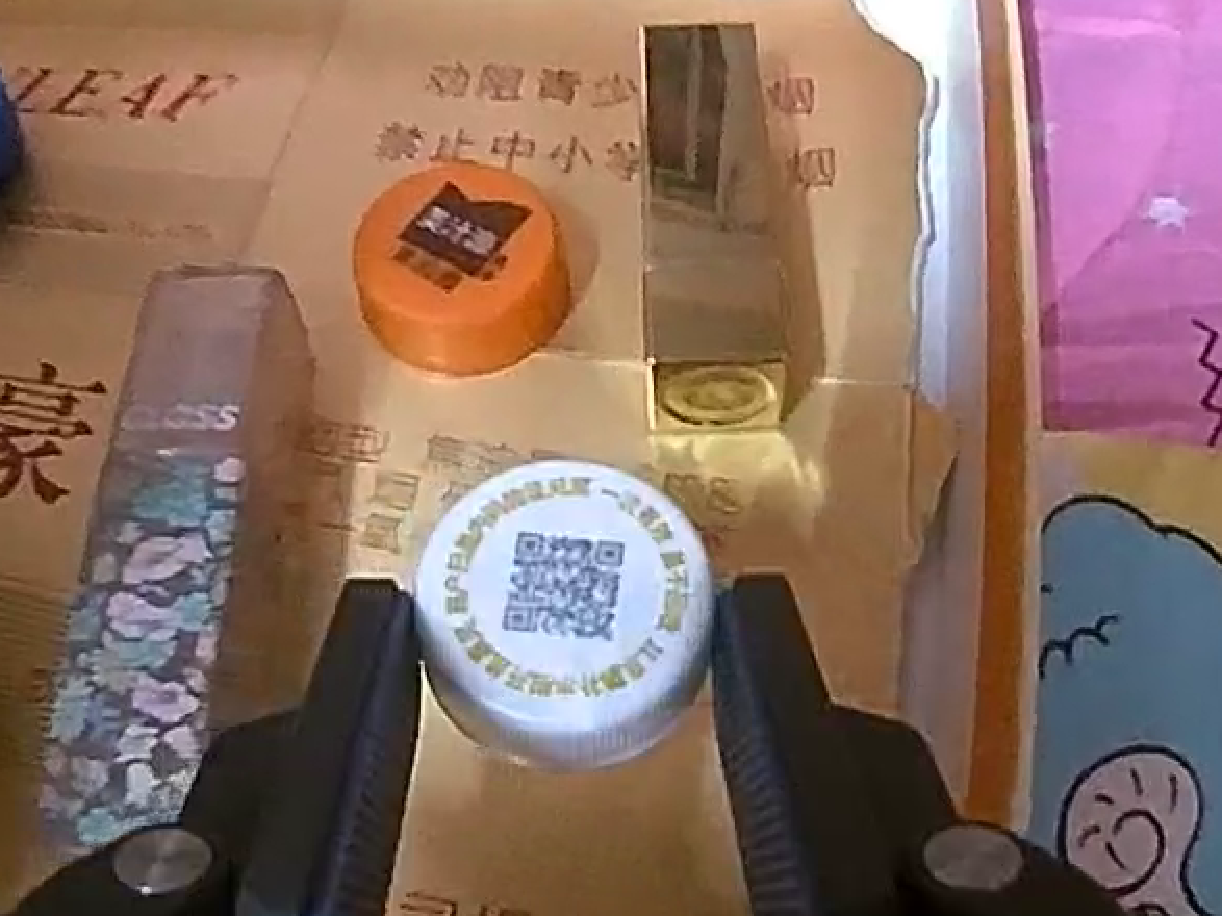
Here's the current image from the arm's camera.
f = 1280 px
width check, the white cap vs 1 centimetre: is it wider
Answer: yes
